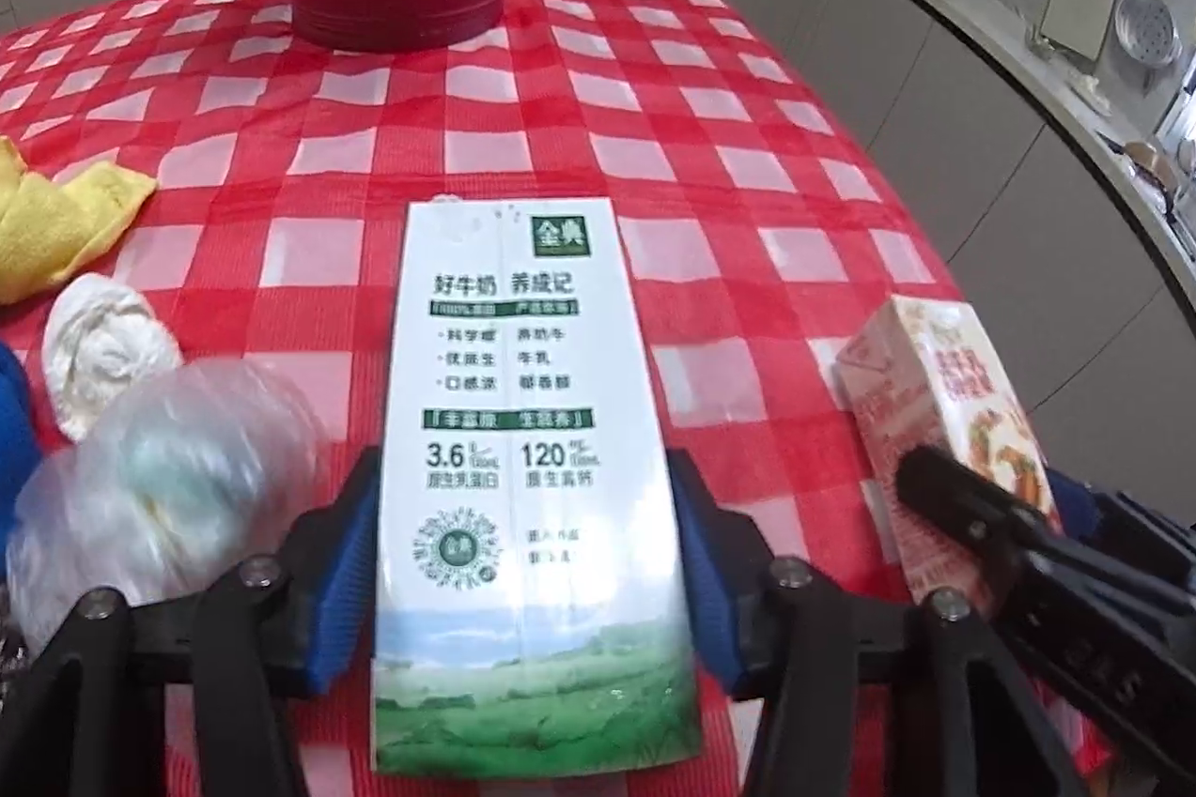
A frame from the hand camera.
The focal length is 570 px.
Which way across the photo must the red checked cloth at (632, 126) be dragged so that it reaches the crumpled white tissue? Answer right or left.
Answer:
Left.
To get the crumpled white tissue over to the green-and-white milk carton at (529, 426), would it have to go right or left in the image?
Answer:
Right.
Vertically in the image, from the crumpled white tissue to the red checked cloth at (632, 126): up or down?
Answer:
Up.
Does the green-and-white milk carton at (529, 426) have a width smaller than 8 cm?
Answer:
Yes.
